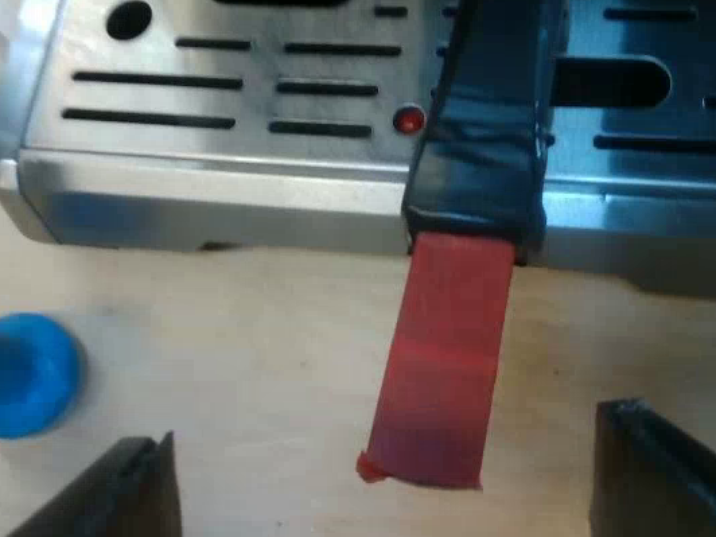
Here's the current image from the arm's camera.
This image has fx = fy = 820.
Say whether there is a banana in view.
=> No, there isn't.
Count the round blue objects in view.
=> One.
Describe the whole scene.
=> A silver metal tray with slots and holes runs across the top of a pale, wood-like surface. A black strip lies over its front edge, with a flat red piece extending from it. A round blue object sits at the left edge, and blurry dark gripper fingers show in the bottom corners.
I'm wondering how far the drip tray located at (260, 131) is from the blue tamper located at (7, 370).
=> 12.7 cm.
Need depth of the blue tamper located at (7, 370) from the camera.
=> 30.3 cm.
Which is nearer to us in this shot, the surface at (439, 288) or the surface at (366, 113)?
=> The surface at (439, 288).
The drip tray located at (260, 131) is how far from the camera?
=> 29.0 cm.
